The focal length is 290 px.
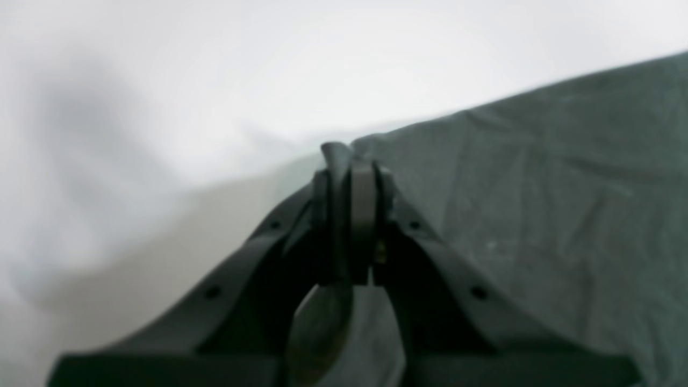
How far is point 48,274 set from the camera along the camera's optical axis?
0.137 metres

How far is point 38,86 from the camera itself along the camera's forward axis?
0.150 m

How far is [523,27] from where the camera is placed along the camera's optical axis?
0.489 ft

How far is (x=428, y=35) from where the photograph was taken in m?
0.149

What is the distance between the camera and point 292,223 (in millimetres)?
88

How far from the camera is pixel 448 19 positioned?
0.150 metres

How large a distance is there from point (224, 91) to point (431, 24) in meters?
0.111

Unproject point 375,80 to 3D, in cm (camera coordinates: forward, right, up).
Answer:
(14.6, 1.3, 5.8)

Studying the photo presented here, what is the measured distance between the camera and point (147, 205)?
14.0 centimetres

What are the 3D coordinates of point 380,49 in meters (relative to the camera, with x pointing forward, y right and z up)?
(0.149, 0.016, 0.075)

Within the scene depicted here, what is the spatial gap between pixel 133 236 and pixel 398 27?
0.547 feet

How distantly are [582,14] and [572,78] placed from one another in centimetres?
3.6

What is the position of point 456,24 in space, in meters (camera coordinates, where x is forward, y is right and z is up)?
(0.150, 0.055, 0.089)

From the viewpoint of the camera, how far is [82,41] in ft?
0.501

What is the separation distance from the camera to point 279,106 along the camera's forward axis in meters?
0.145

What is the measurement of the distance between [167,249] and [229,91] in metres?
0.082

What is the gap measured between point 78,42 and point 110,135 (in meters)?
0.058

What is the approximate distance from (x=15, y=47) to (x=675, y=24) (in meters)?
0.352
